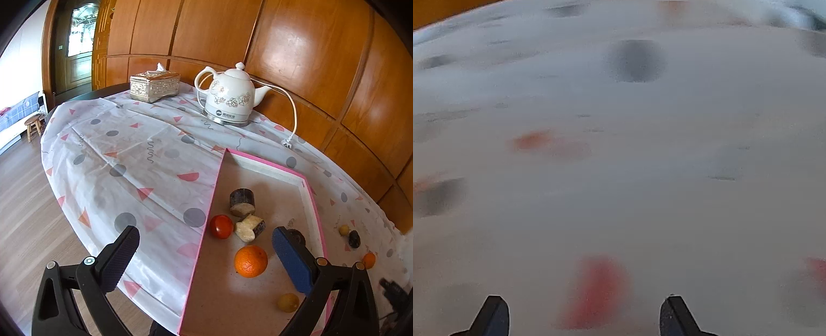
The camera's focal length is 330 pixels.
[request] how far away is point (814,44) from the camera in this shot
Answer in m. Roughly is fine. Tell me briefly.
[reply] The image puts point (814,44) at a depth of 0.19 m.
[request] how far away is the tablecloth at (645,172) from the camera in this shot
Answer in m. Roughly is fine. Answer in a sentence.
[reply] The image puts the tablecloth at (645,172) at a depth of 0.18 m.
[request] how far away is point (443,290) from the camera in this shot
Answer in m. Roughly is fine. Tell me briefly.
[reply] The image puts point (443,290) at a depth of 0.14 m.
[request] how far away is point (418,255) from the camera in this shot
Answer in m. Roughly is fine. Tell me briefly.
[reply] The image puts point (418,255) at a depth of 0.15 m.
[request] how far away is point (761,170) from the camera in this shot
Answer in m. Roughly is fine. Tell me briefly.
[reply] The image puts point (761,170) at a depth of 0.18 m.
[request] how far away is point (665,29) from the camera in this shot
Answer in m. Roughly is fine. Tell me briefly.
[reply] The image puts point (665,29) at a depth of 0.21 m.
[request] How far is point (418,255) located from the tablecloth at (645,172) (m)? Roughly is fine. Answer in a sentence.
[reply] The distance separating point (418,255) and the tablecloth at (645,172) is roughly 0.13 m.
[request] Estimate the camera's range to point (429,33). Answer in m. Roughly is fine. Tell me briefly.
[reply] Along the camera's viewing axis, point (429,33) is 0.34 m out.
